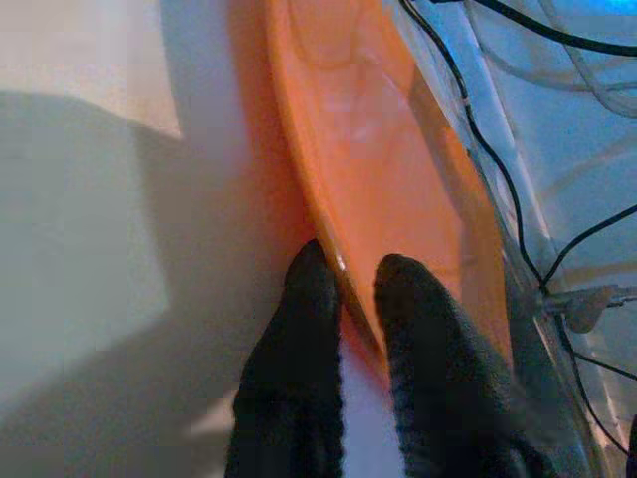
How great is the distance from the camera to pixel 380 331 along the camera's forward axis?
9.0 centimetres

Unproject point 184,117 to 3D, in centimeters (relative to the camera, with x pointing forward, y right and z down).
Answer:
(9.2, -3.2, -3.0)

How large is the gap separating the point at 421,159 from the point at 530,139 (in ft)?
0.976

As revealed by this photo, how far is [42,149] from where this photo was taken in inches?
2.63

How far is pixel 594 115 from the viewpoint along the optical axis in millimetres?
406

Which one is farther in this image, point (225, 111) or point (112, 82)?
point (225, 111)

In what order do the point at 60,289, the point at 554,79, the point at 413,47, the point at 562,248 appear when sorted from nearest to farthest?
1. the point at 60,289
2. the point at 413,47
3. the point at 554,79
4. the point at 562,248

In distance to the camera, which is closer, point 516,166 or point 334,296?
point 334,296

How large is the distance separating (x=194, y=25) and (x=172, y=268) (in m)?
0.066

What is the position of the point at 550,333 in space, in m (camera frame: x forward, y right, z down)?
(0.530, 0.306, 0.116)

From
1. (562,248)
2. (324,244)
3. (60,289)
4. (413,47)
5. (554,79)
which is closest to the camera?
(60,289)

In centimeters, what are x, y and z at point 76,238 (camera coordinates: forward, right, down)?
(6.8, -4.2, -0.1)

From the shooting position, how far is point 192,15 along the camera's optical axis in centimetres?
10.2

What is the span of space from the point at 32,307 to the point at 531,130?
0.489m

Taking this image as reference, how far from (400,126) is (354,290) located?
0.143 metres

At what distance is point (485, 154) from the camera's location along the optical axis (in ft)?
1.476

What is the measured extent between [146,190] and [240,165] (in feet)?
0.087

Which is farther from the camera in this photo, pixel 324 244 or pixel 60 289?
pixel 324 244

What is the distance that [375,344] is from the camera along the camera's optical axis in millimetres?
91

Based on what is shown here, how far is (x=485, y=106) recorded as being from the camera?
42.8 centimetres

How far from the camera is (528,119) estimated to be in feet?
1.423

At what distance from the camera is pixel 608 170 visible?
0.437 m
